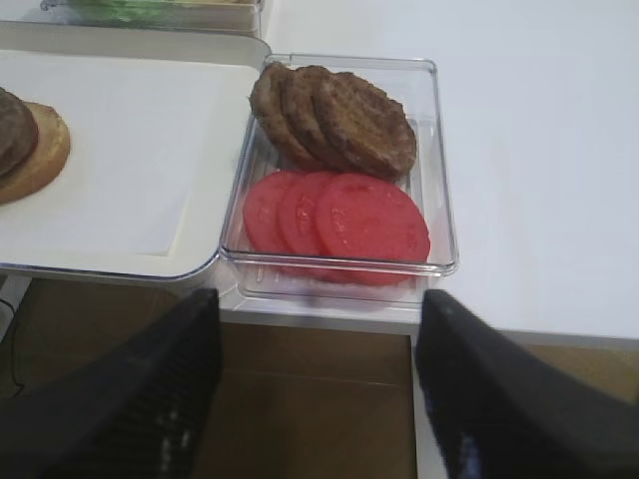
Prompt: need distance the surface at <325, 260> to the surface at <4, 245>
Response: 21.9 centimetres

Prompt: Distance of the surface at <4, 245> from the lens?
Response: 32.4 centimetres

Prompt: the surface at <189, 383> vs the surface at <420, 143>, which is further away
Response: the surface at <420, 143>

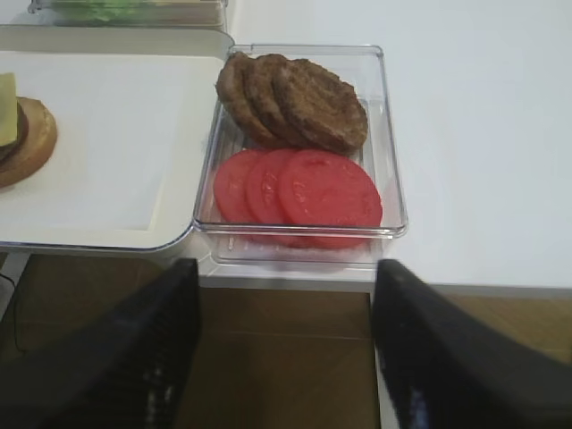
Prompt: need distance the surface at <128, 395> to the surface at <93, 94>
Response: 39.6 centimetres

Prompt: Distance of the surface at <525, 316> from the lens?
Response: 108.9 centimetres

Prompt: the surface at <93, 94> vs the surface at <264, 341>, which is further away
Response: the surface at <264, 341>

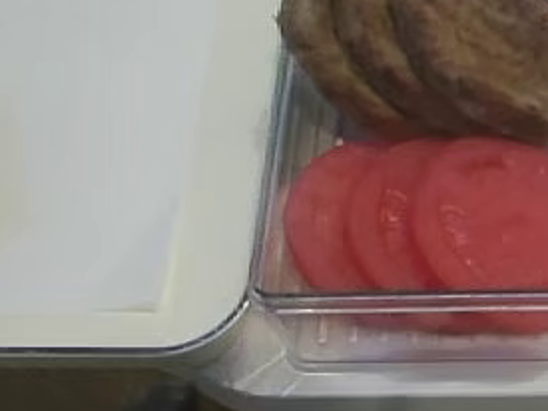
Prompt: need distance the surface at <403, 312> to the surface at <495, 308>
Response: 3.2 centimetres

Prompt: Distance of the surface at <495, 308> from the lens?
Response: 29.5 centimetres

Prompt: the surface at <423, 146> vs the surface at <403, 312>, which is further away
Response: the surface at <423, 146>

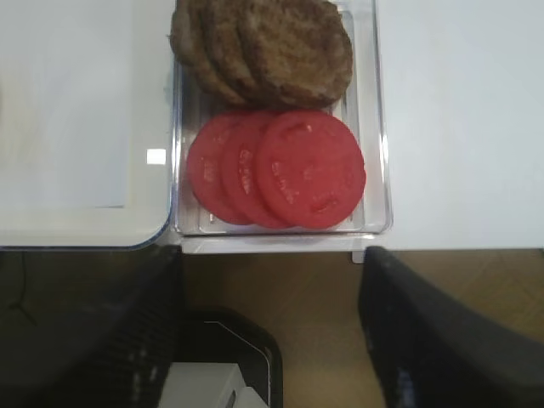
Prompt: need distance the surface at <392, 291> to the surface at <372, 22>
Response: 27.8 centimetres

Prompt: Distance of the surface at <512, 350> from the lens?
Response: 6.5 centimetres

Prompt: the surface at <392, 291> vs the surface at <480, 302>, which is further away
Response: the surface at <480, 302>

